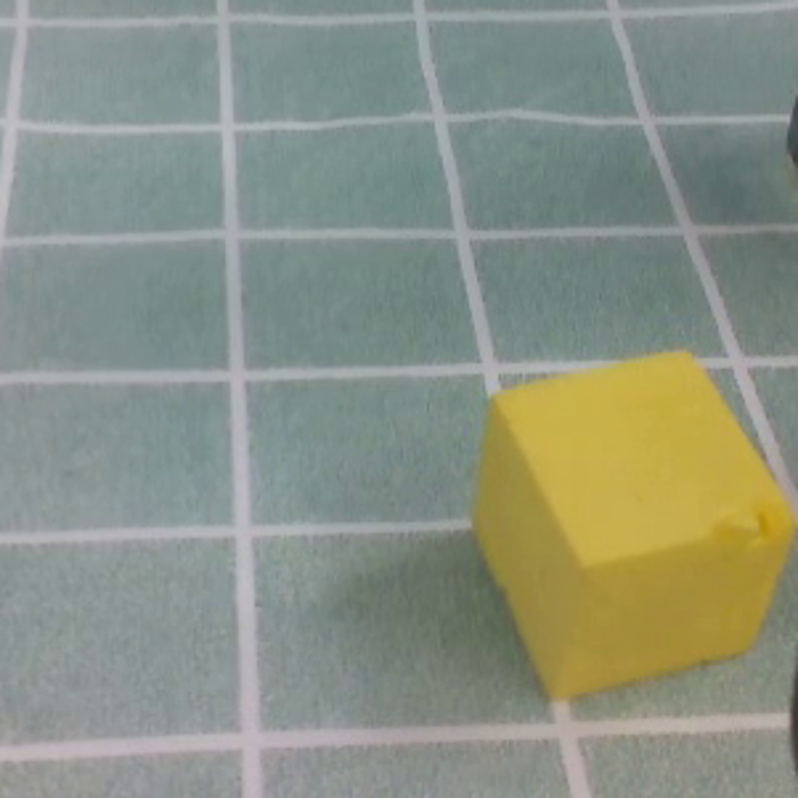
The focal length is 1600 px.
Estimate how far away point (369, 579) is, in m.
0.263
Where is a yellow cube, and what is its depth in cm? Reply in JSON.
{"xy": [629, 520], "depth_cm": 22.7}
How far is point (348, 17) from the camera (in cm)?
39.0
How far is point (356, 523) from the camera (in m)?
0.272
